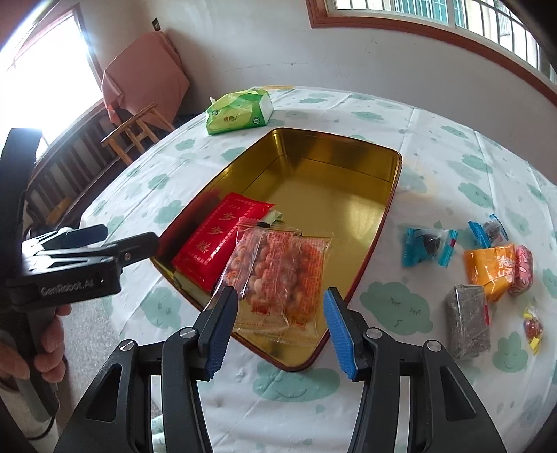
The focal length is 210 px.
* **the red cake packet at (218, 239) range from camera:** 20 centimeters.
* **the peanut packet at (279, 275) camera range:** 16 centimeters.
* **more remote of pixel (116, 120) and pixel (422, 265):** Pixel (116, 120).
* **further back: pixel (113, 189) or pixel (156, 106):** Pixel (156, 106).
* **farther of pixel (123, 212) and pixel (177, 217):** Pixel (123, 212).
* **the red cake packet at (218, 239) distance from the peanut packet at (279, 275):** 7 centimeters.
